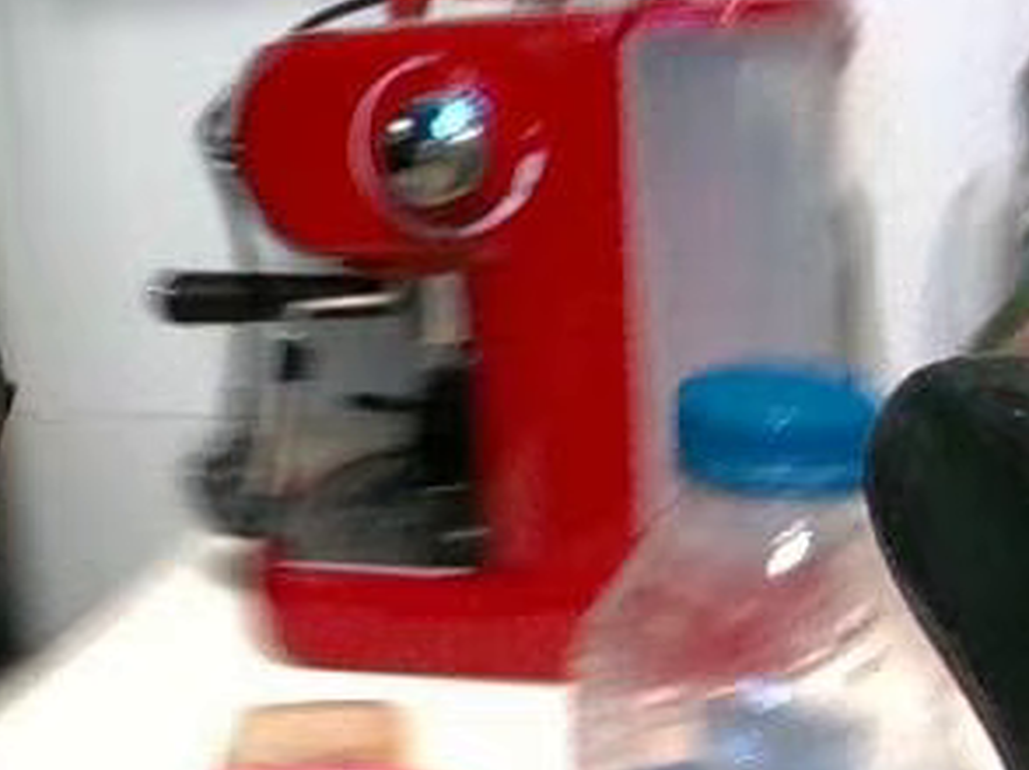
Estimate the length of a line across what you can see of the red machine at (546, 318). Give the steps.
True span ≈ 32.1 cm
Opposite edges: (158, 294), (843, 338)
Apparent span = sqrt((843 - 158)^2 + (338 - 294)^2) = 686 px
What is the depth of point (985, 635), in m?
0.088
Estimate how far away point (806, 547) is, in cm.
19.8
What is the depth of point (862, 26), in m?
0.683
